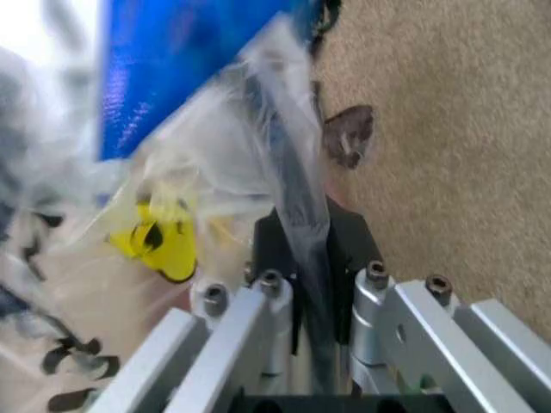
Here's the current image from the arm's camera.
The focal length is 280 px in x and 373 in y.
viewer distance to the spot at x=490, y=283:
26.4 centimeters.
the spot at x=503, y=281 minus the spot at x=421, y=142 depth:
-5.6 centimeters.
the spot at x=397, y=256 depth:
31.3 centimeters.
